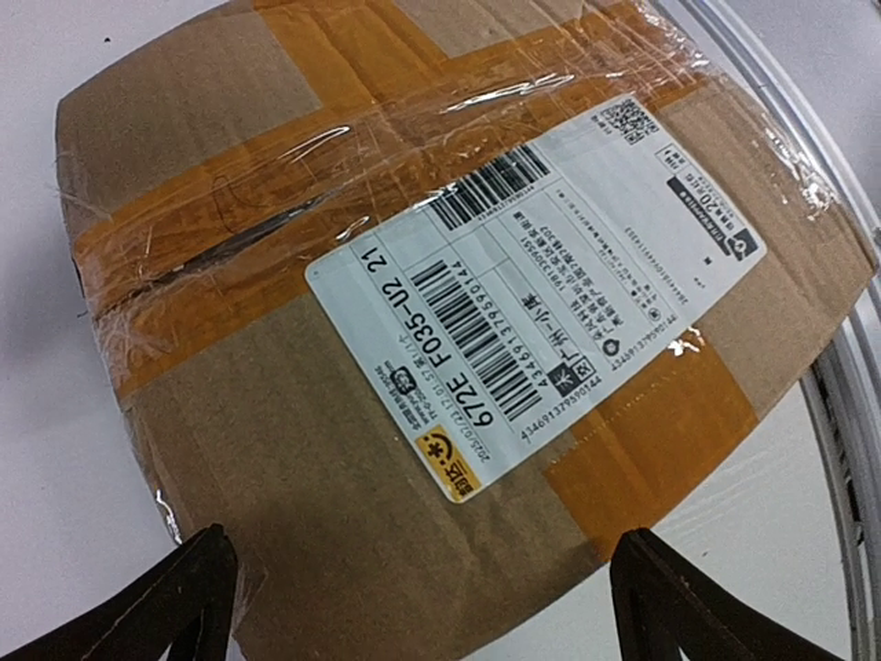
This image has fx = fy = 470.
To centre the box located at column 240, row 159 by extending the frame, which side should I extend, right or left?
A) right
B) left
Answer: B
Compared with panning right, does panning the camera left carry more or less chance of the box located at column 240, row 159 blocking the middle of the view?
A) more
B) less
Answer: A
